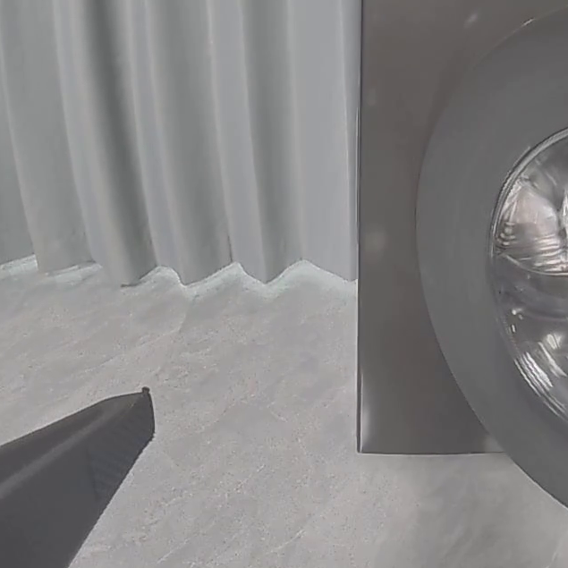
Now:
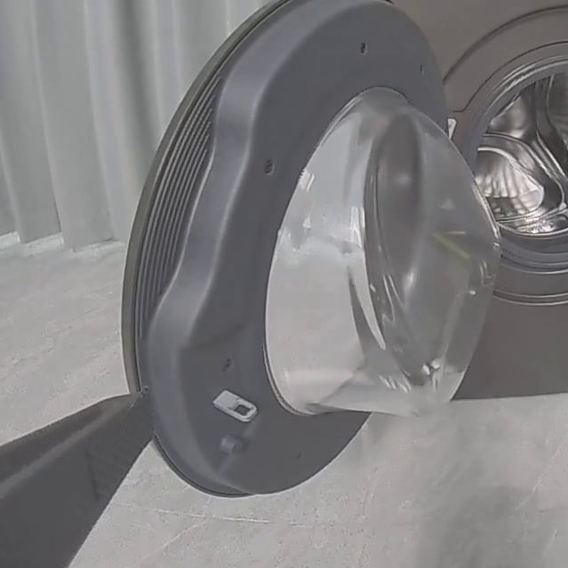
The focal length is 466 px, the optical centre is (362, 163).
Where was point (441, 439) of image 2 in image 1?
[449, 501]
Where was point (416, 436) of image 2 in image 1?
[421, 498]
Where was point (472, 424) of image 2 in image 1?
[484, 486]
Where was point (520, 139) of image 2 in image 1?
[539, 159]
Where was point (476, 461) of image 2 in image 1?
[488, 526]
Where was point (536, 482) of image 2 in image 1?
[555, 549]
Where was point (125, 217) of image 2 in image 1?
[103, 239]
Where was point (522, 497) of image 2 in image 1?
out of view
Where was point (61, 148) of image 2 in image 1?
[32, 163]
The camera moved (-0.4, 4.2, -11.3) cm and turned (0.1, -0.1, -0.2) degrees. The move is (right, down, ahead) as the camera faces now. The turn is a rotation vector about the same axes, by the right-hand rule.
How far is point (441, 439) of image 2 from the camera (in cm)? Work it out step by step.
Same point in image 1: (449, 501)
Lens distortion: too large to triangulate
Depth by eye ~ 71.4 cm
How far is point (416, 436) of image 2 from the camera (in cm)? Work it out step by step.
Same point in image 1: (421, 498)
Lens distortion: too large to triangulate
Depth by eye ~ 72.2 cm
